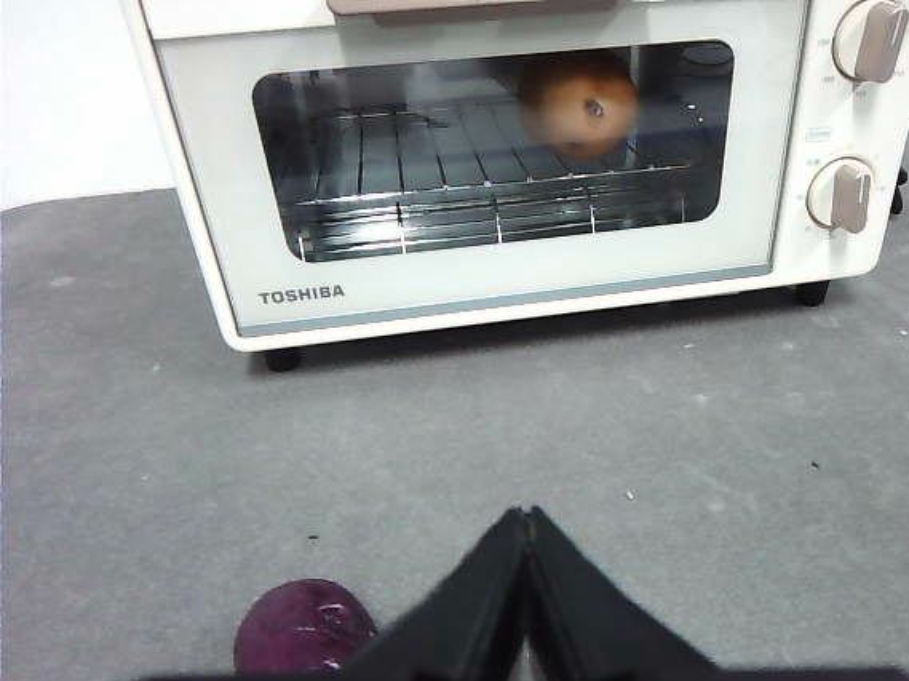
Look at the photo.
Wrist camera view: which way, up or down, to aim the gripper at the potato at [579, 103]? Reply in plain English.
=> Up, toward the potato at [579, 103].
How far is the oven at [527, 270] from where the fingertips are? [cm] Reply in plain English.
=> Around 27.9 centimeters, I'd say.
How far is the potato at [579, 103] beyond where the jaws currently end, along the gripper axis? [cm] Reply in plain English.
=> Around 26.5 centimeters forward.
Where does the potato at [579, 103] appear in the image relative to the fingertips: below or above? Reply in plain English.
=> In the image, the potato at [579, 103] is above the fingertips.
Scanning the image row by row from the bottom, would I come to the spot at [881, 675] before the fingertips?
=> Yes.
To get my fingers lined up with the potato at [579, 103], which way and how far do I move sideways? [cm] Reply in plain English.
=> It comes to 2.5 centimeters right.
